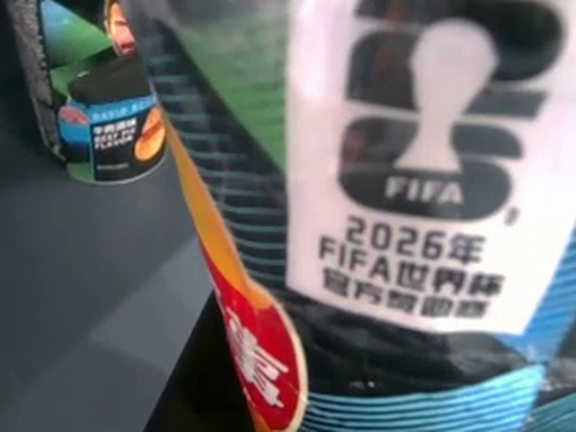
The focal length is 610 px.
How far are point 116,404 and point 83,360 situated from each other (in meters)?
0.026

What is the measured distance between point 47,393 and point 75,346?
0.078 ft

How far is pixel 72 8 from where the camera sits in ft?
0.875

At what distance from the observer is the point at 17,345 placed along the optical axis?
0.262 meters

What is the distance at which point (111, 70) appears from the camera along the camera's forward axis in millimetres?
288

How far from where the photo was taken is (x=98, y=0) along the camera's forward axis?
268 mm

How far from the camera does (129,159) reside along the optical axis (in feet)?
1.054

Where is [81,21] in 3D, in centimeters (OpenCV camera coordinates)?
(-8.7, -8.2, 27.2)

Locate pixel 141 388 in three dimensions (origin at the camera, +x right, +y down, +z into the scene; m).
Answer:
(-0.063, 0.074, 0.261)

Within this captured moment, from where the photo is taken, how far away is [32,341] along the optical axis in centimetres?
26.4

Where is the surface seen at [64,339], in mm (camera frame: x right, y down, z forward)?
(-97, 54, 268)

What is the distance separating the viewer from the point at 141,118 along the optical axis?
1.009 feet

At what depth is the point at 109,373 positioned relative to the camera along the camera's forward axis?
0.862 feet

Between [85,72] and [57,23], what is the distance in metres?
0.024

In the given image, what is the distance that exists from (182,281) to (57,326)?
2.39 inches

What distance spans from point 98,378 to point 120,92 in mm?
130

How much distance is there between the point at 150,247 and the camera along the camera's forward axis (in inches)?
12.26
